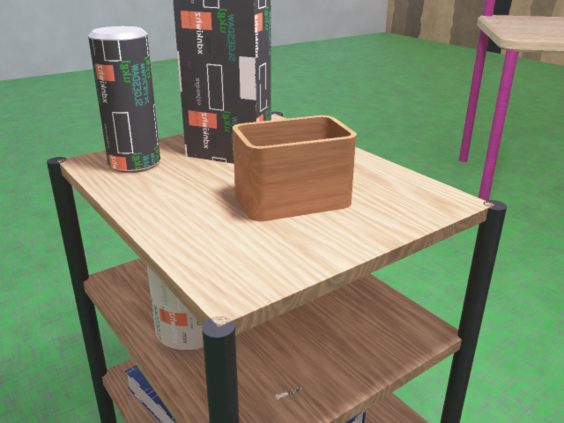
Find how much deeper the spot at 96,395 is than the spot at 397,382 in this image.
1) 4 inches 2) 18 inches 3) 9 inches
3) 9 inches
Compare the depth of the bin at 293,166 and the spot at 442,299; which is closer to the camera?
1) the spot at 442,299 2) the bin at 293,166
2) the bin at 293,166
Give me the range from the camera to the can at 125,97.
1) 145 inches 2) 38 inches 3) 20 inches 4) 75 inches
3) 20 inches
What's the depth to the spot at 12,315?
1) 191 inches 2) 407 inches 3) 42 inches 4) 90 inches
3) 42 inches
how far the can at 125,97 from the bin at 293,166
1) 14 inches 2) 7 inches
2) 7 inches
